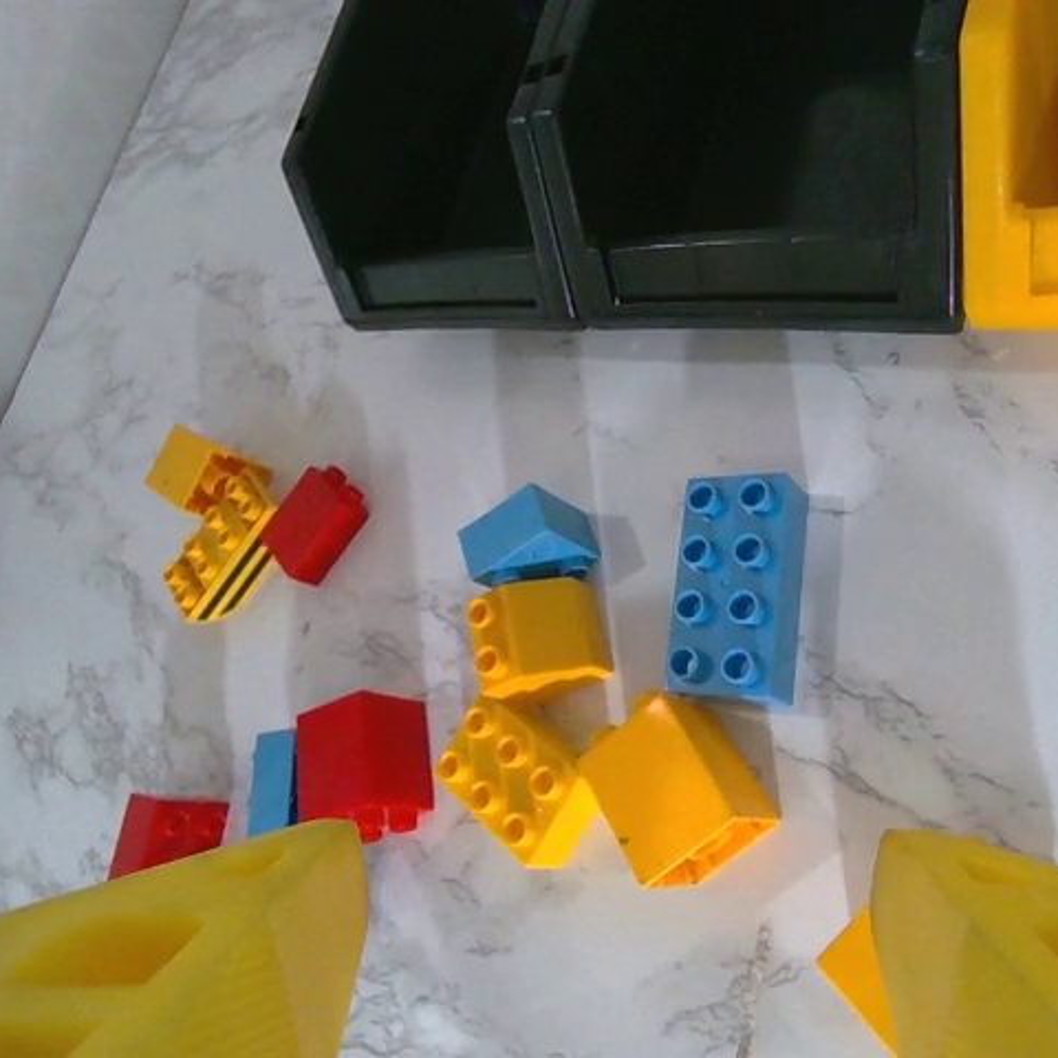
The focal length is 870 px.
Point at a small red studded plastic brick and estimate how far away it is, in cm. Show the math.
Pixel: (362, 743)
Endpoints: (365, 693), (365, 840)
Span in the image = 840 - 693 = 147 px
True span ~ 4.8 cm
Depth = focal length * true span / span in the image = 870 * 4.8 / 147 = 28.4 cm
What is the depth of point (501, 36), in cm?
38.7
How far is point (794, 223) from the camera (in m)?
0.285
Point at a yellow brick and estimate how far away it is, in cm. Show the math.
Pixel: (510, 765)
Endpoints: (463, 721), (579, 837)
Span in the image = sqrt((579 - 463)**2 + (837 - 721)**2) = 164 px
True span ~ 5.0 cm
Depth = focal length * true span / span in the image = 870 * 5.0 / 164 = 26.5 cm
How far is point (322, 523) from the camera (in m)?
0.345
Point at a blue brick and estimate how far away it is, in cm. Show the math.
Pixel: (735, 622)
Endpoints: (728, 698), (745, 476)
Span in the image = sqrt((745 - 728)**2 + (698 - 476)**2) = 223 px
True span ~ 6.2 cm
Depth = focal length * true span / span in the image = 870 * 6.2 / 223 = 24.2 cm
